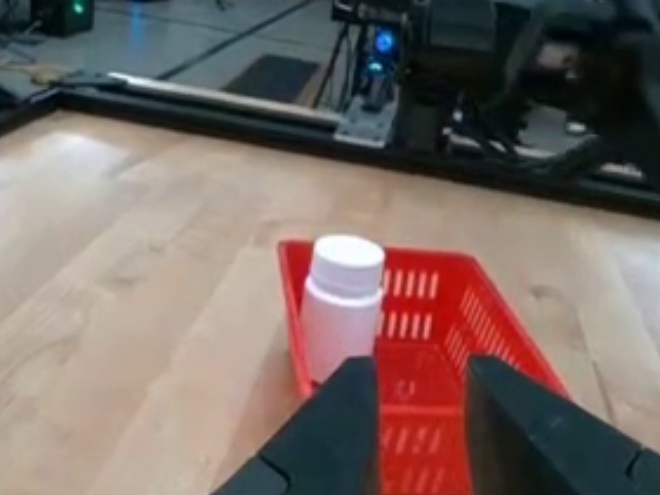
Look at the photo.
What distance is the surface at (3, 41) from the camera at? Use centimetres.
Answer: 361.5 cm
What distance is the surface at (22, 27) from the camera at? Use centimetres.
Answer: 379.9 cm
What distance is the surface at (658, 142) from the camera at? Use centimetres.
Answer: 33.8 cm
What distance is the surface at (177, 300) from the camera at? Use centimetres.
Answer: 45.0 cm
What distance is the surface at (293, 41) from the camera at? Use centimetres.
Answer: 394.7 cm
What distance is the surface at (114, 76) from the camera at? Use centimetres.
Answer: 81.9 cm
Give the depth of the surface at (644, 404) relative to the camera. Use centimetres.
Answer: 42.5 cm
